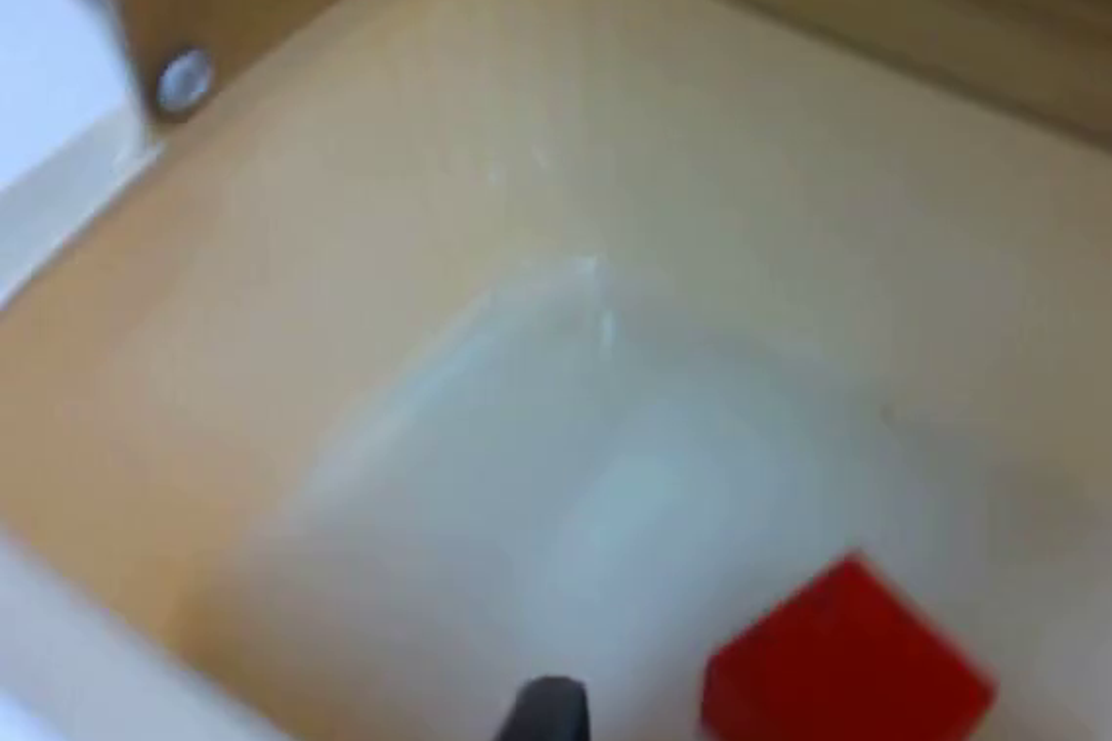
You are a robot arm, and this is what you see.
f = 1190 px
- The metal hinge pin at pixel column 186, row 79 width?
- Just about 1.2 cm.
- What does the metal hinge pin at pixel column 186, row 79 measure lengthwise?
- That's around 1.7 cm.
- What's the 3D distance the block at pixel column 845, row 698 to the metal hinge pin at pixel column 186, row 79?
- Straight line: 20.5 cm.
